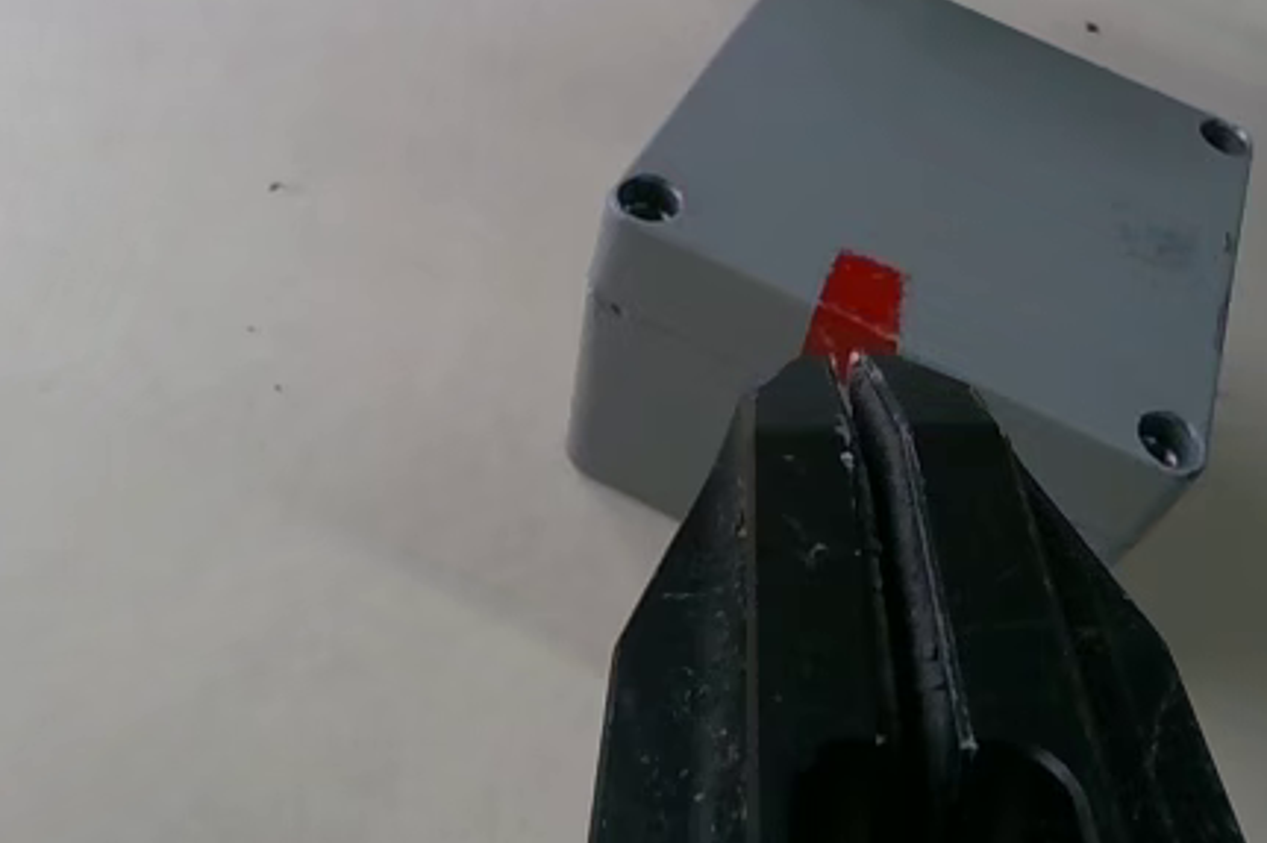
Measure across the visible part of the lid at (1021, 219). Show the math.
Actual size ≈ 7.6 cm
Opposite edges: (701, 78), (1227, 311)
Size in the image = √((1227 − 701)² + (311 − 78)²) = 575 px
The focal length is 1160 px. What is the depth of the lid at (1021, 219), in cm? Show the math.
Distance = focal length × actual size ÷ size in the image = 1160 × 7.6 ÷ 575 = 15.3 cm
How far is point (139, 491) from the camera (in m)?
0.158
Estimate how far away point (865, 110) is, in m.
0.151
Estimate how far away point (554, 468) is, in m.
0.176
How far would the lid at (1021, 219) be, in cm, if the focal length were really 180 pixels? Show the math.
Distance = focal length × actual size ÷ size in the image = 180 × 7.6 ÷ 575 = 2.4 cm
